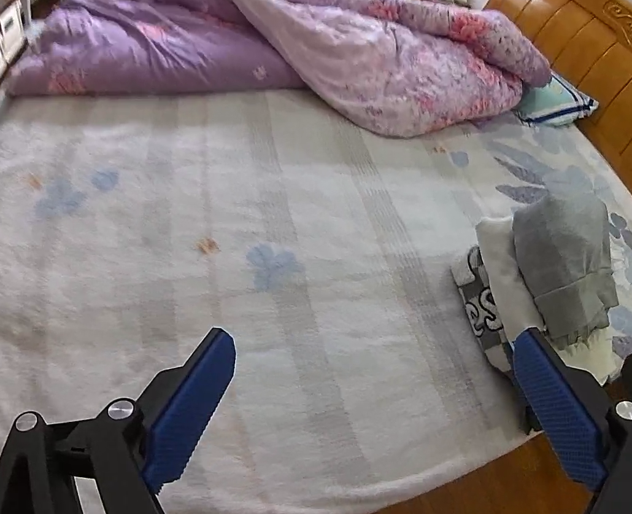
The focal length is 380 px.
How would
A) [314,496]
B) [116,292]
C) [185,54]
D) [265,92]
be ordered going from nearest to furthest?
[314,496] → [116,292] → [185,54] → [265,92]

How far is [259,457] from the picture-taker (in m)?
0.447

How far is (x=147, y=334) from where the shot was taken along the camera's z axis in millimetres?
506

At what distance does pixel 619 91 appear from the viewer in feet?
3.312

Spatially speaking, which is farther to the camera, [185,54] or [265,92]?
[265,92]

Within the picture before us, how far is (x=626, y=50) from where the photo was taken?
938mm

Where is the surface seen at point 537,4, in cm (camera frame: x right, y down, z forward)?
(103.2, -122.7, 128.5)

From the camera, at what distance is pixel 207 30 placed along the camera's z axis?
84.8cm

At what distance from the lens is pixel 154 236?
59.3 cm

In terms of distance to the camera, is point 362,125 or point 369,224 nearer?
point 369,224

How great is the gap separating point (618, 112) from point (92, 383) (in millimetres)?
1751

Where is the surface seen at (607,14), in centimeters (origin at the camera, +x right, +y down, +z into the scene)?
(119.1, -102.0, 97.1)

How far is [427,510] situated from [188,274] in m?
0.904

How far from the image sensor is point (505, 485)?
92.5 centimetres

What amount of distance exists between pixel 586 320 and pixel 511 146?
2.458 feet

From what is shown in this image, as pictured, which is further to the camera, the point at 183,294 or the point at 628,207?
the point at 628,207

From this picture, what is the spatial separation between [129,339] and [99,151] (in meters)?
0.399

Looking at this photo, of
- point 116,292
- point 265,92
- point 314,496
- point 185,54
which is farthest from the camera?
point 265,92

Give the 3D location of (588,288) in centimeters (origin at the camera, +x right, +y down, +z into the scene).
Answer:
(40.1, 5.6, 45.4)

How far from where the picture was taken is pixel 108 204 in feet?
1.970

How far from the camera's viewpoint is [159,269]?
0.564 m

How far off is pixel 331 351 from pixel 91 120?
70.1 cm

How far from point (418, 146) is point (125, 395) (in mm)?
832
